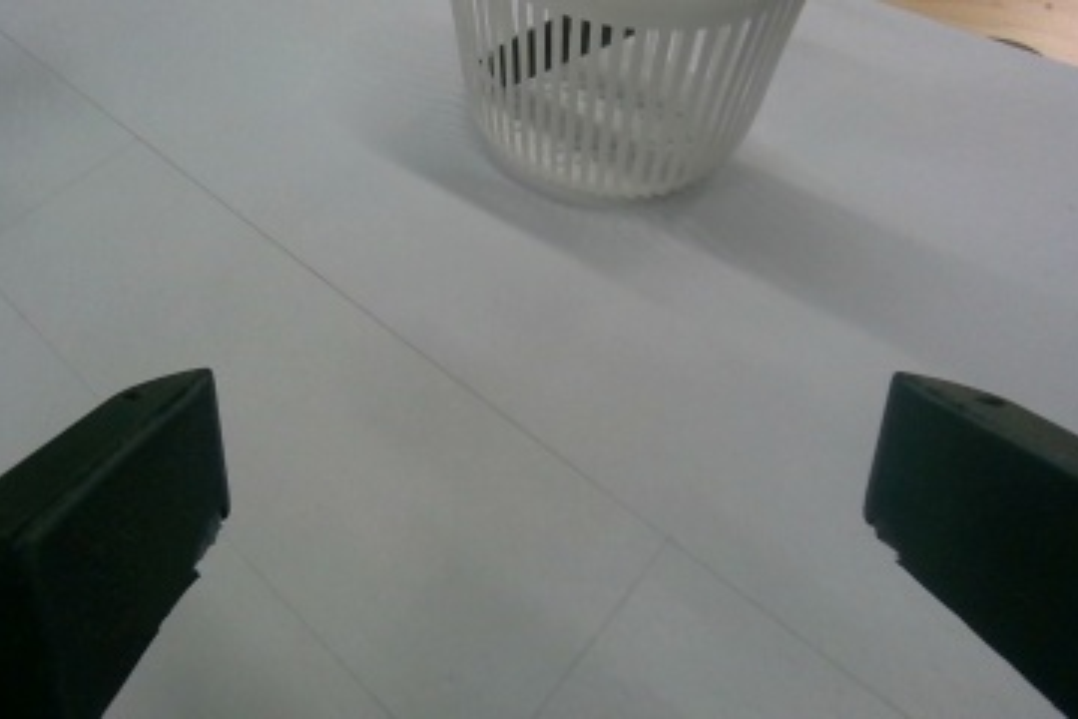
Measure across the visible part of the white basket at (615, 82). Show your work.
True size: about 11.4 cm
Opposite edges: (471, 98), (762, 98)
Size in pixels = 762 - 471 = 291 px
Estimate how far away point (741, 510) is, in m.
0.205
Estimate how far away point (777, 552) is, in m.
0.198
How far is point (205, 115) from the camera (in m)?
0.324
